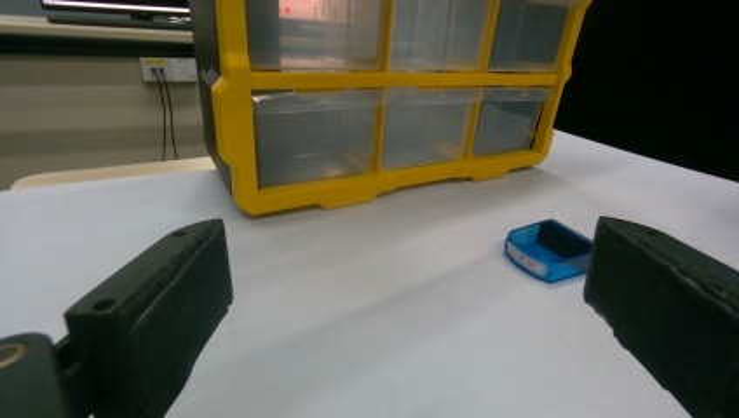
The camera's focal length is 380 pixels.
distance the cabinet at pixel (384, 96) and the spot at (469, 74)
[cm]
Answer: 10.3 cm
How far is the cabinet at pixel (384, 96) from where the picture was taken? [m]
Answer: 0.336 m
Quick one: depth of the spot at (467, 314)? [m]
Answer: 0.243 m
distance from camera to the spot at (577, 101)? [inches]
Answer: 33.2 in
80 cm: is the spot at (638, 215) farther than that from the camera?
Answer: No
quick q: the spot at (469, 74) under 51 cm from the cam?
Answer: Yes
